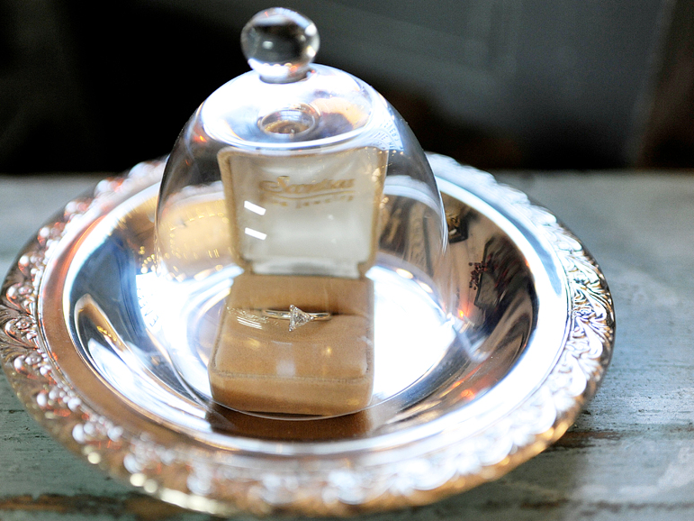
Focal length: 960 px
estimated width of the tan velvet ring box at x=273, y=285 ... 39 mm.
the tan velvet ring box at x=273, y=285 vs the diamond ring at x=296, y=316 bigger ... The tan velvet ring box.
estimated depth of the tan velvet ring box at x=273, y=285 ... 288 mm.
